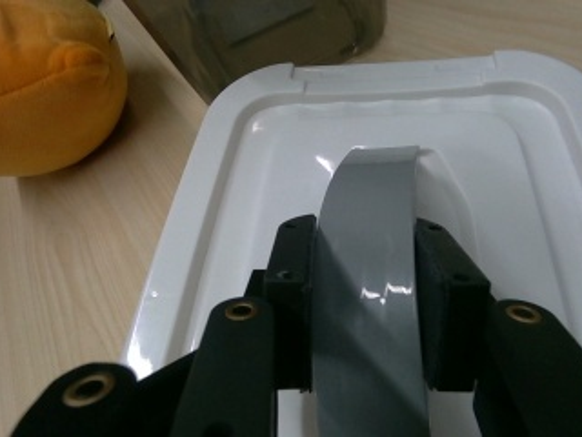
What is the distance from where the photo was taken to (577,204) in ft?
0.440

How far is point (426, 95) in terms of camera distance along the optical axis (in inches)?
6.89

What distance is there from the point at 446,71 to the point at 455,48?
61 mm

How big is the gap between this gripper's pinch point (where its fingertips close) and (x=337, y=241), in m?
0.029

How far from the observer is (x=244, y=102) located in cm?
20.3

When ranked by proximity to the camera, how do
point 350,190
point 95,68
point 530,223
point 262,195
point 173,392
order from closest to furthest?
point 173,392 → point 350,190 → point 530,223 → point 262,195 → point 95,68

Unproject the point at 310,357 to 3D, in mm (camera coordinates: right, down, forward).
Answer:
(4, 26, 74)

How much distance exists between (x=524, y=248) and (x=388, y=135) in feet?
0.241

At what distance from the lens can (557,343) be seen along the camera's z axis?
5.7 cm

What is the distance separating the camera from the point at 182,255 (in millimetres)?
176

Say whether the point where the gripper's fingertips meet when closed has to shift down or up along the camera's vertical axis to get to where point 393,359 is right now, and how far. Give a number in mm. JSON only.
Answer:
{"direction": "down", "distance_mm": 19}

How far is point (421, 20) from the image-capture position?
246mm

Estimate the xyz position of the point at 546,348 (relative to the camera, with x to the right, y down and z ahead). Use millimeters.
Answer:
(38, 19, 56)

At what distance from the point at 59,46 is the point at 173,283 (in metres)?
0.145

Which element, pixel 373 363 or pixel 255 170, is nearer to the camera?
pixel 373 363

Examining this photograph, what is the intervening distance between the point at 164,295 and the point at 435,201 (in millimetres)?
118

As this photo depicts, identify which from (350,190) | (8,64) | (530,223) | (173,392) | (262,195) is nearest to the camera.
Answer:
(173,392)

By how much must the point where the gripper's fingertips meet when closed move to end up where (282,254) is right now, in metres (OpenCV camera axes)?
(-0.019, 0.001, -0.031)

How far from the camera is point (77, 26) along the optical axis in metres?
0.229

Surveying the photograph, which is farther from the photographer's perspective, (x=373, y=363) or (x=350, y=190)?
(x=350, y=190)

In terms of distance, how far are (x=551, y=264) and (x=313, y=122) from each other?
11.3 cm

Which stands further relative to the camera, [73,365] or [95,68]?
[95,68]

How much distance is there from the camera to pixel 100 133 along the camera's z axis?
25.6cm

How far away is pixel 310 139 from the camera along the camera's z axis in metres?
0.180

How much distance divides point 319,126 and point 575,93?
0.359 ft

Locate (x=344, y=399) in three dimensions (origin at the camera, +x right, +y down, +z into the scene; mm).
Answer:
(10, 33, 71)

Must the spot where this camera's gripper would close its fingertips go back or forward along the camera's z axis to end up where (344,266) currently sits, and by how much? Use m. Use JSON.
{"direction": "back", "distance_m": 0.031}
